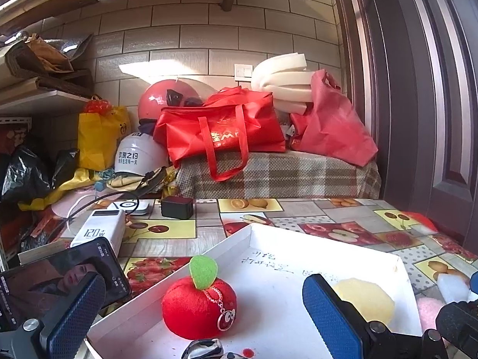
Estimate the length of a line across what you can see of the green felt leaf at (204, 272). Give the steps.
Actual span ≈ 2.6 cm
Edge pixels: (190, 272), (217, 272)
Apparent span = 217 - 190 = 27 px
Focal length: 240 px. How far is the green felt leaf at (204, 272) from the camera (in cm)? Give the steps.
Distance = focal length * actual span / apparent span = 240 * 2.6 / 27 = 23.1 cm
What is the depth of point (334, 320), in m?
0.075
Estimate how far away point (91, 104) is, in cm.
73.3
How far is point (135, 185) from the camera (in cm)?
79.7
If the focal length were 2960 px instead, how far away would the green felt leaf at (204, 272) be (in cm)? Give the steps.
Distance = focal length * actual span / apparent span = 2960 * 2.6 / 27 = 285.0 cm
